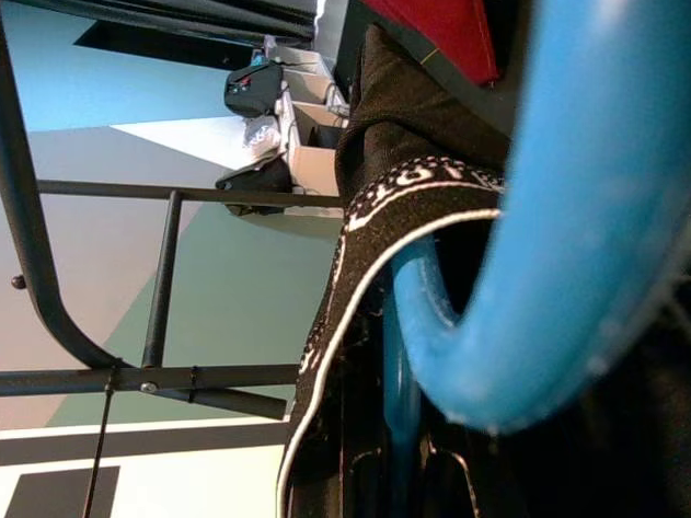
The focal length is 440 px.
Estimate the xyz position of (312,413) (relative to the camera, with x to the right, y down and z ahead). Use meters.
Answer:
(-0.005, 0.023, 0.067)

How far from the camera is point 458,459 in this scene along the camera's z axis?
65mm

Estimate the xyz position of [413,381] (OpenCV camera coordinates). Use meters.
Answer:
(0.010, 0.018, 0.066)

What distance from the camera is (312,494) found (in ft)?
0.21

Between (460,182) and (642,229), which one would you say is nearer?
(642,229)

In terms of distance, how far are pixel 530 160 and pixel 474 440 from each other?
0.04 m

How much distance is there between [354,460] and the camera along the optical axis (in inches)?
2.63

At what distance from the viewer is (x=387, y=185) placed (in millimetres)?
77

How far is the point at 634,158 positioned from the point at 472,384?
33mm

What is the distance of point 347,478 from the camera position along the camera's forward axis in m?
0.07

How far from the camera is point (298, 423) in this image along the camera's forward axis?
7.0 centimetres

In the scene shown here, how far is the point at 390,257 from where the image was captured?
66mm

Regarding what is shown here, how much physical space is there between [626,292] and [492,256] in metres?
0.01

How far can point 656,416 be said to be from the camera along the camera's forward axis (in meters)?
0.09

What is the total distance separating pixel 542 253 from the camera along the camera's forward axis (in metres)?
0.05

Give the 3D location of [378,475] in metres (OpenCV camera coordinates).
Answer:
(0.005, 0.032, 0.067)

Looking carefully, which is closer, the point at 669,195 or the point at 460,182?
the point at 669,195

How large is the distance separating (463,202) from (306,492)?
0.05 m

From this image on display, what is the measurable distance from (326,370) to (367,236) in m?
0.02

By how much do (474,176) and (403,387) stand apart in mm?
36
